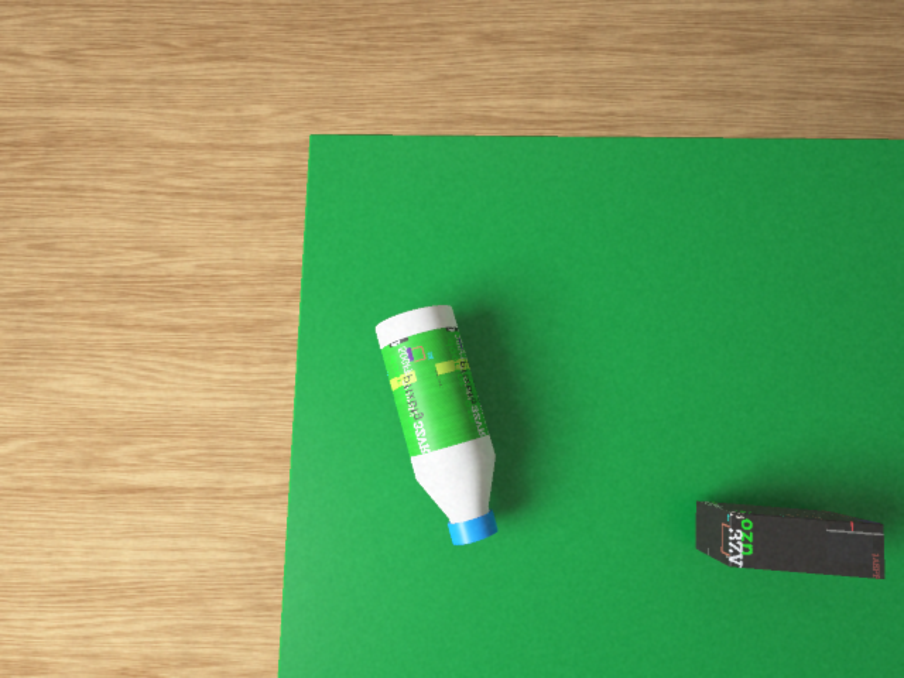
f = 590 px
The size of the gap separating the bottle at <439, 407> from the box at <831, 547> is 135 mm.
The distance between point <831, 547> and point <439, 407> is 244 mm.
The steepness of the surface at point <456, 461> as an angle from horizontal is 5°.
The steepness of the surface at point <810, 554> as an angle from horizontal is 0°.
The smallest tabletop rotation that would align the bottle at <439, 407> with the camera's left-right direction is 74°.
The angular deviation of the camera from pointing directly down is 8°.
